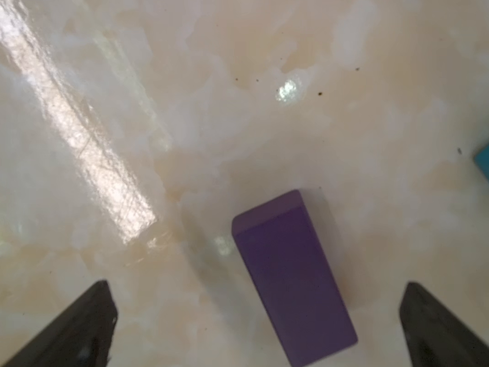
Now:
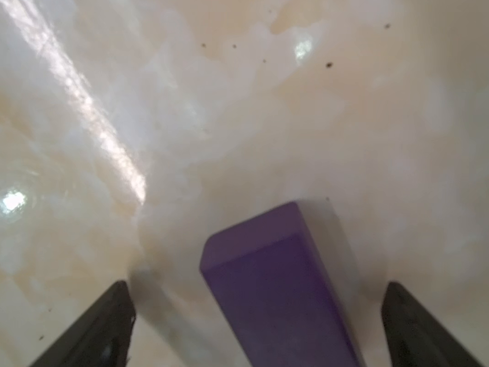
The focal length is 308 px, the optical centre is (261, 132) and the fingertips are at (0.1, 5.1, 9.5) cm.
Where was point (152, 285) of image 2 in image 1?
[189, 256]
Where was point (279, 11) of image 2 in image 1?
[287, 58]
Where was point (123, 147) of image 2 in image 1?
[175, 149]
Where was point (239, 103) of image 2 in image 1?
[259, 118]
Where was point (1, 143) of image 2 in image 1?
[86, 146]
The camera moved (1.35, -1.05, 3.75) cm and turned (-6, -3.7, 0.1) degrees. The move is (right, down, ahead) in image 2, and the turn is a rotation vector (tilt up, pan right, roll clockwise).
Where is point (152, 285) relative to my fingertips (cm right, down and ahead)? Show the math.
Same point in image 1: (189, 256)
Lens distortion: small
Corrected for the turn = (189, 256) rotated by (6, 3.7, -0.1) degrees = (212, 219)
Disparity in y = 219 - 285 = -66 px
Pixels from centre = 219 - 132 = 87 px
Depth = (focal length · move down - pixels from centre · move ahead) / disparity = (308 · (-1.05) - 87 · 3.75) / (-66) = (-323.4 - 326.25) / (-66) = -649.65 / (-66) = 9.8 cm
Right of the camera ≈ -3.5 cm
Down from the camera ≈ 4.5 cm
From the fingertips = (right, down, depth) - fingertips = (-3.5, 4.5, 9.8) - (0.1, 5.1, 9.5) = (-3.6, -0.6, 0.3) cm
Between the fingers? maybe
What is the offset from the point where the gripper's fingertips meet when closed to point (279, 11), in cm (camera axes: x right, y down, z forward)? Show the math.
Same point in image 1: (287, 58)
Lens distortion: small
Corrected for the turn = (287, 58) rotated by (6, 3.7, -0.1) degrees = (308, 22)
Disparity in x = 308 - 279 = 29 px
Pixels from centre = 308 - 261 = 47 px
Depth = (focal length · move right - pixels from centre · move ahead) / disparity = (308 · 1.35 - 47 · 3.75) / 29 = (415.8 - 176.25) / 29 = 239.55 / 29 = 8.3 cm
Right of the camera ≈ 0.5 cm
Down from the camera ≈ -3.0 cm
From the fingertips = (right, down, depth) - fingertips = (0.5, -3.0, 8.3) - (0.1, 5.1, 9.5) = (0.4, -8.1, -1.2) cm
Between the fingers? no
